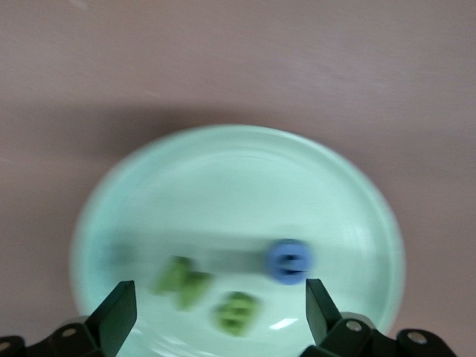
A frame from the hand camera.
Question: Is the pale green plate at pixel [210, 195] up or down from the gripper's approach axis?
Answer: The gripper should go up.

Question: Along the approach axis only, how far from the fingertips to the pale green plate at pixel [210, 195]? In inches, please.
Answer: Close to 1.0in.

